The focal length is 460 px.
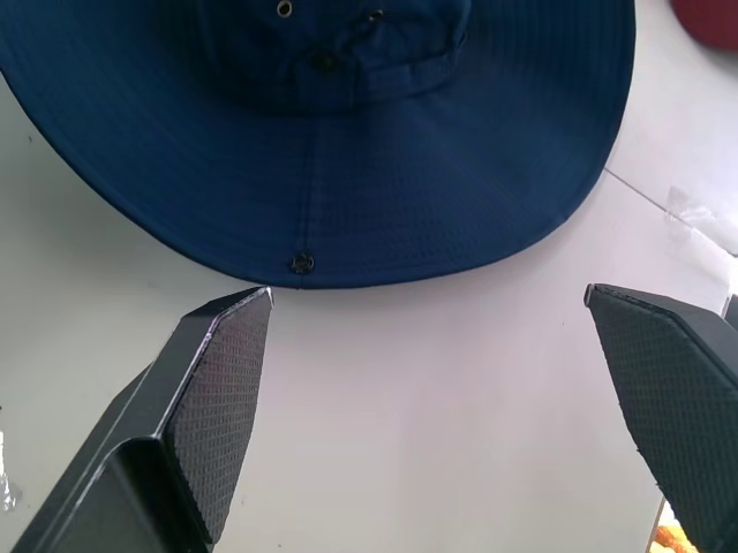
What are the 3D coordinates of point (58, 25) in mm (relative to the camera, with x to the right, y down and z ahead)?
(-107, -88, 158)

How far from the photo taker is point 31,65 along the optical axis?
0.150m

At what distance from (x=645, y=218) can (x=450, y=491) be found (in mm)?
201

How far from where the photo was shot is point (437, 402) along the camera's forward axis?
187 mm

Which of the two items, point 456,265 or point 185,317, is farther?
point 456,265

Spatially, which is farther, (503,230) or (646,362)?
(503,230)

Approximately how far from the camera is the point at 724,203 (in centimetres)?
30.0

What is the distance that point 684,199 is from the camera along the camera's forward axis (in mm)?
290

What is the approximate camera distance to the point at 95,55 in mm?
162

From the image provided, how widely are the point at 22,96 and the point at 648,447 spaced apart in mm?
195

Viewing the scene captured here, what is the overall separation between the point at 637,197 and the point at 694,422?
244 mm

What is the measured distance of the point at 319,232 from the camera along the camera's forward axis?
0.171 m

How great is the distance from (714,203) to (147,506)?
362 mm

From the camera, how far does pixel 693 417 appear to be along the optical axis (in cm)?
6.7

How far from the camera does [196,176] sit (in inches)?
6.60

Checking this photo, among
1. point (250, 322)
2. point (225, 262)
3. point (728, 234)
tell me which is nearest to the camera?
point (250, 322)

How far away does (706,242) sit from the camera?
11.16 inches

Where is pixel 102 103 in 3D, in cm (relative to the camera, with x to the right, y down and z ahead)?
(-9.3, -6.2, 16.0)

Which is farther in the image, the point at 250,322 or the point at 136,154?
the point at 136,154

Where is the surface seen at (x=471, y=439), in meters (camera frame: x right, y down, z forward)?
(0.044, 0.067, 0.187)

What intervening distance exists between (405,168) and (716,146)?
274mm

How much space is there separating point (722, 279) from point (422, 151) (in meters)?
0.220

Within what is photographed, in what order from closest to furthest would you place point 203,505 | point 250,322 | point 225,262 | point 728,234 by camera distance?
1. point 203,505
2. point 250,322
3. point 225,262
4. point 728,234
